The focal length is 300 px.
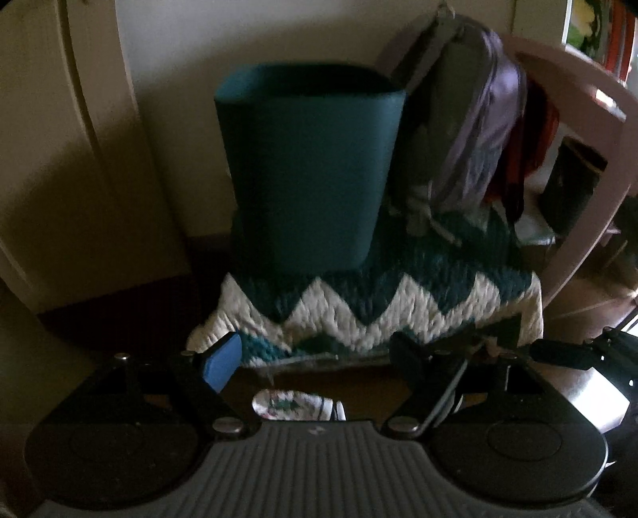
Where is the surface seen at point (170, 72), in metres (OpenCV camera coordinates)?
(-0.358, -0.474, 0.557)

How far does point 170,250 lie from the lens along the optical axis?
87.9 centimetres

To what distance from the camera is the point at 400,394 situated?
28.29 inches

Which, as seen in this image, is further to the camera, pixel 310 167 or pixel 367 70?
pixel 367 70

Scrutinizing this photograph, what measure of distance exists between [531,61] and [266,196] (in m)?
0.705

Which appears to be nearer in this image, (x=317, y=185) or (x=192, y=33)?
(x=317, y=185)

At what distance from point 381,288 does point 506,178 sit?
392 millimetres

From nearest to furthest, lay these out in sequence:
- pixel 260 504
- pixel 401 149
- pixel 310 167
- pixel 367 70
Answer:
1. pixel 260 504
2. pixel 310 167
3. pixel 367 70
4. pixel 401 149

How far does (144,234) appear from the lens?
2.615ft

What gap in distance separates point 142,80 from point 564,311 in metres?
1.567

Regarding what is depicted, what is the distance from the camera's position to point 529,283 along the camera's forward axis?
1.566 feet

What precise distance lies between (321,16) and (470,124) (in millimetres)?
421

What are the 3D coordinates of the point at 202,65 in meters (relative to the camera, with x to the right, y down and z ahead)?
(-0.273, -0.480, 0.564)

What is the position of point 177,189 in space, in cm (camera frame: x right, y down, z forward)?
(-42.2, -23.1, 82.3)

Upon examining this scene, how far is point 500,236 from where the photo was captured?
21.96 inches

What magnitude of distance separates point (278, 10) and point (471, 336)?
35.84 inches

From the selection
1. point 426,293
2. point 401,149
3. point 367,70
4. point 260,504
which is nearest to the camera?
point 260,504

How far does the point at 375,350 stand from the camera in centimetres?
56.2

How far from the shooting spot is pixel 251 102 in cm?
25.2

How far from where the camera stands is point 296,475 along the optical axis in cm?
4.7

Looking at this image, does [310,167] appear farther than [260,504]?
Yes

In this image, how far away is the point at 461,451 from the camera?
1.95 inches

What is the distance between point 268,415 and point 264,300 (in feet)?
1.274
